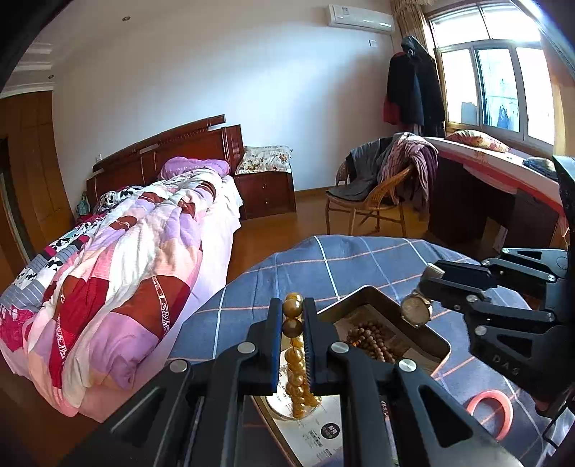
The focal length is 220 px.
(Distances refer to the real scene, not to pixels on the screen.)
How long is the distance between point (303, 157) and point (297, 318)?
2.352 metres

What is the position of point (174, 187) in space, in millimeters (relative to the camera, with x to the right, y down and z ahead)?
(-822, -428, 1387)

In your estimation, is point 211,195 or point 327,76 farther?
point 327,76

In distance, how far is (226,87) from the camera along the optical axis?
1.740 m

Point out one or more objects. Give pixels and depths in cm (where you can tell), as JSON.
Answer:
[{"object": "desk", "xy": [485, 180]}, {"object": "blue cloth", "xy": [323, 259], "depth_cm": 40.1}, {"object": "watch", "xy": [416, 309], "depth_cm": 15.7}, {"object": "brown bead bracelet", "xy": [374, 338]}, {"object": "gold bead necklace", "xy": [293, 318]}, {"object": "pink ring", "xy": [488, 406]}]

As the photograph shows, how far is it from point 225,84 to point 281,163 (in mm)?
1083

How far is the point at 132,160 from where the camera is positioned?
71.03 inches

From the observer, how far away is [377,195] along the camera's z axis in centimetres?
100.1

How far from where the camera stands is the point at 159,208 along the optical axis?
2.679ft

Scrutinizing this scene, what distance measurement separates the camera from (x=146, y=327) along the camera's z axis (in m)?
0.390

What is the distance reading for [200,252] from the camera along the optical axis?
2.495 feet

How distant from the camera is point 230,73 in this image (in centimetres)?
166.8

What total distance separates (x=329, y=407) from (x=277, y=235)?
1634 mm

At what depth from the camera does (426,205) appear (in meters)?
0.944

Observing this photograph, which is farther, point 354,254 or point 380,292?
point 354,254

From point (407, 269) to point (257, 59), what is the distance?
2390 mm

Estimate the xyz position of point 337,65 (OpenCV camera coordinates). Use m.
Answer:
(0.503, -1.936, 1.719)
